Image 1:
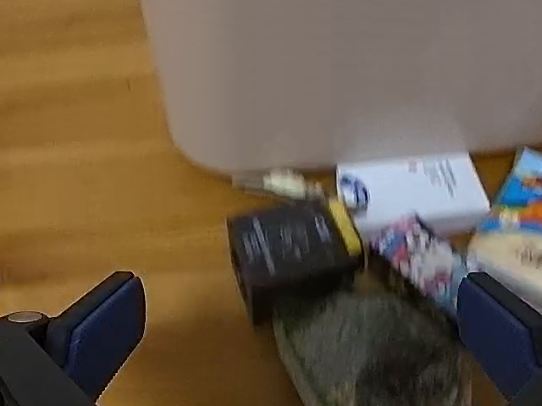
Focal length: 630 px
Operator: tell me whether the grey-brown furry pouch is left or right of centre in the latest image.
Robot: right
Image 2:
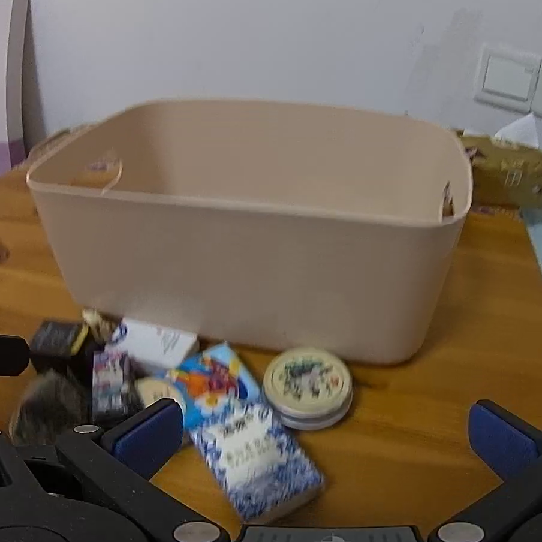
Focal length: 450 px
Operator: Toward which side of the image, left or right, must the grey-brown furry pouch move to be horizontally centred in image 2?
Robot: right
